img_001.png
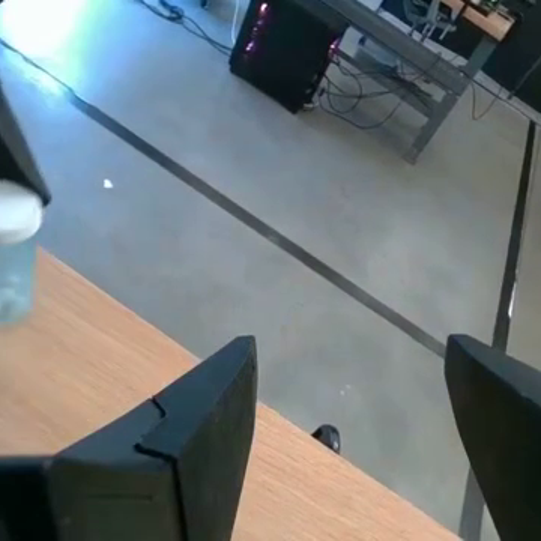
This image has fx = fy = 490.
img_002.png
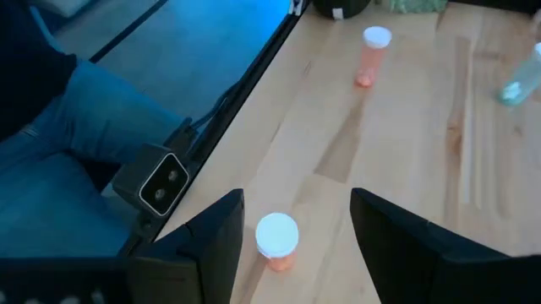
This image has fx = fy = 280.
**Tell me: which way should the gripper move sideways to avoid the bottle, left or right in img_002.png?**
Left

